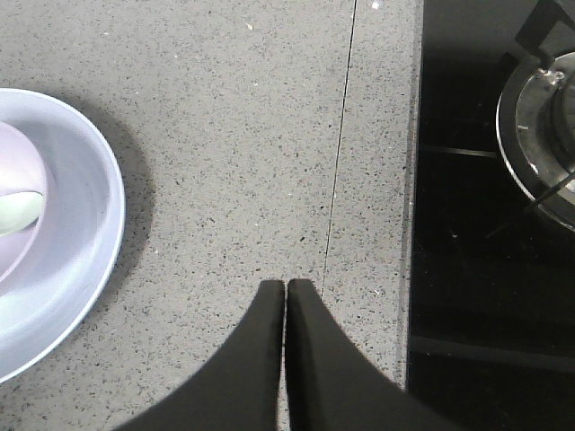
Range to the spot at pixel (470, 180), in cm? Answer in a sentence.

It's about 33.7 centimeters away.

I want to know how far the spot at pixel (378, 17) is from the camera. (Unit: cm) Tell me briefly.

Roughly 40.0 centimeters.

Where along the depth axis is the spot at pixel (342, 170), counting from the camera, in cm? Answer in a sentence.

The camera is 34.7 centimeters from the spot at pixel (342, 170).

